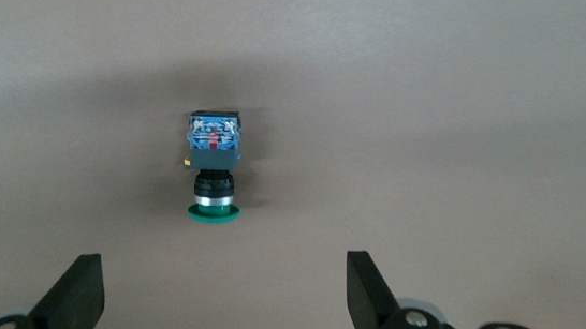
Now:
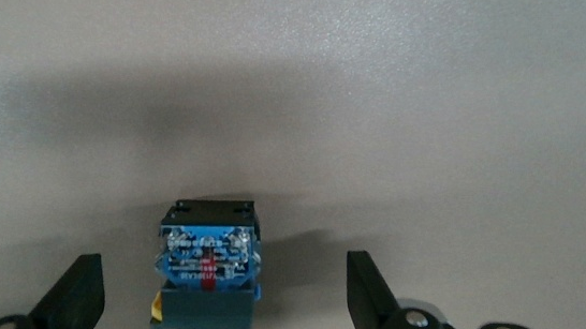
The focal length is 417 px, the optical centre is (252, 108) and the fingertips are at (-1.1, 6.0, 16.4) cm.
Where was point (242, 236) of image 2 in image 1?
[231, 123]
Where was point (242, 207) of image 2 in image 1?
[231, 112]
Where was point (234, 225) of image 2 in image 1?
[227, 116]
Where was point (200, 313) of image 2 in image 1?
[209, 160]
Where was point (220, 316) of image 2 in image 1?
[219, 162]
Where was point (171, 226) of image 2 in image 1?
[195, 116]
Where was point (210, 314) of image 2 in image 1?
[214, 160]
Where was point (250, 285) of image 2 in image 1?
[234, 147]
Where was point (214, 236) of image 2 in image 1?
[216, 121]
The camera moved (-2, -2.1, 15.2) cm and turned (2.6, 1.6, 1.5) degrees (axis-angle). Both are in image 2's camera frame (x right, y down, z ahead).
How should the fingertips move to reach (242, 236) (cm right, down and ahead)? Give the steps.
In image 1: (231, 123)
Lens distortion: small
Corrected for the turn = (231, 123) rotated by (-2.6, -1.6, -1.5) degrees = (220, 143)
Disparity in y = 143 - 236 = -93 px
Pixels from centre = 143 - 108 = 35 px
Depth = (focal length * move down - pixels from centre * move ahead) / disparity = (417 * (-2.1) - 35 * 15.2) / (-93) = (-875.7 - 532) / (-93) = -1407.7 / (-93) = 15.1 cm
Right of the camera = (x - centre x) * depth / focal length = (242 - 252) * 15.1 / 417 = -0.4 cm
Down from the camera = (y - centre y) * depth / focal length = (236 - 108) * 15.1 / 417 = 4.6 cm
From the fingertips = (right, down, depth) - fingertips = (-0.4, 4.6, 15.1) - (-1.1, 6.0, 16.4) = (0.7, -1.4, -1.3) cm
Between the fingers? maybe
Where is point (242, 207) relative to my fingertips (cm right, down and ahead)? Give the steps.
In image 1: (231, 112)
Lens distortion: small
Corrected for the turn = (231, 112) rotated by (-2.6, -1.6, -1.5) degrees = (220, 132)
Disparity in y = 132 - 207 = -75 px
Pixels from centre = 132 - 108 = 24 px
Depth = (focal length * move down - pixels from centre * move ahead) / disparity = (417 * (-2.1) - 24 * 15.2) / (-75) = (-875.7 - 364.8) / (-75) = -1240.5 / (-75) = 16.5 cm
Right of the camera = (x - centre x) * depth / focal length = (242 - 252) * 16.5 / 417 = -0.4 cm
Down from the camera = (y - centre y) * depth / focal length = (207 - 108) * 16.5 / 417 = 3.9 cm
From the fingertips = (right, down, depth) - fingertips = (-0.4, 3.9, 16.5) - (-1.1, 6.0, 16.4) = (0.7, -2.1, 0.1) cm
Between the fingers? no
